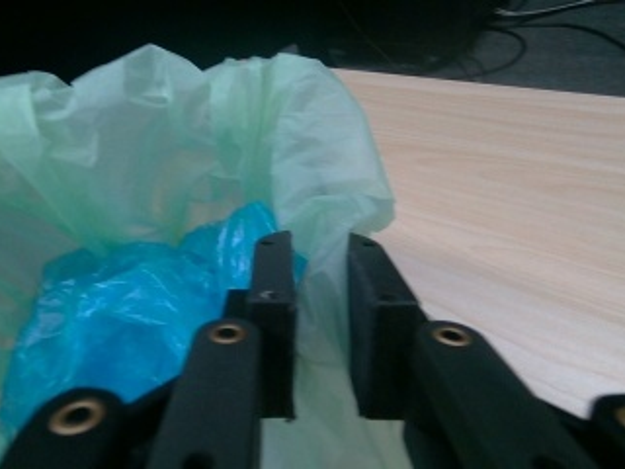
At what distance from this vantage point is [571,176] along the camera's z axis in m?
0.32

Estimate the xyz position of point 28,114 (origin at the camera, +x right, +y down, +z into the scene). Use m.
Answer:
(-0.098, -0.041, 0.136)

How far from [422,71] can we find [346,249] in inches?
66.74

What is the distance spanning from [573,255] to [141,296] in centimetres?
25.5

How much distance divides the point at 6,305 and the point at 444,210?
278mm

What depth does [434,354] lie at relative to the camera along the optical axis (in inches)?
2.55

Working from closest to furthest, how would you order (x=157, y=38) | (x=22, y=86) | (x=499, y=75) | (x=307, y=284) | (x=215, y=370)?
(x=215, y=370)
(x=307, y=284)
(x=22, y=86)
(x=157, y=38)
(x=499, y=75)

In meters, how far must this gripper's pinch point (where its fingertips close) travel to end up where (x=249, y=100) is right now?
0.08

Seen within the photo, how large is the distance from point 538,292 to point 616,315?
0.123ft

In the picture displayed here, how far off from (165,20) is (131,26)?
0.323 ft

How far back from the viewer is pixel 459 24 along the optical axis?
61.20 inches

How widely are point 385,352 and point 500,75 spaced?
1689mm

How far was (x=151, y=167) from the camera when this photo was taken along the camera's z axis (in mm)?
172

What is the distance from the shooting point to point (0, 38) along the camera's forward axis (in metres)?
0.78

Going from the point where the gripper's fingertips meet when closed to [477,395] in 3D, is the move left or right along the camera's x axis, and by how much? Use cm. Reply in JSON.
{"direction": "right", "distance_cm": 2.3}

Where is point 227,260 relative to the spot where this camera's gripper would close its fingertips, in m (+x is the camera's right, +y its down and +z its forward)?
(-0.030, 0.003, 0.045)

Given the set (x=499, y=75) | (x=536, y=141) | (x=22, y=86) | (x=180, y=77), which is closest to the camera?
(x=22, y=86)

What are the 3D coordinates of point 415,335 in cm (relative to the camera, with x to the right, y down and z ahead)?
(1.7, 1.6, 7.1)

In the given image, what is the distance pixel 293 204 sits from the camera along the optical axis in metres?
0.12

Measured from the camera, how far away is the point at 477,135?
1.200 feet

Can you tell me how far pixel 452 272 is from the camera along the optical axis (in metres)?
0.29

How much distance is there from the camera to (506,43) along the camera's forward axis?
164.5 cm

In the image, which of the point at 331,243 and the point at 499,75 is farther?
the point at 499,75

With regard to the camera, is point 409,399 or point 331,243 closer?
point 409,399

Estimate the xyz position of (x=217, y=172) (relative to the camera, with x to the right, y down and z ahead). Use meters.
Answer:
(-0.041, -0.026, 0.178)

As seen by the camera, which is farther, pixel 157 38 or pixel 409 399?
pixel 157 38

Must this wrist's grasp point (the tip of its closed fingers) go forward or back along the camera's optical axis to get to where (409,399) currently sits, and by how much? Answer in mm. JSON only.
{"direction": "back", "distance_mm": 39}
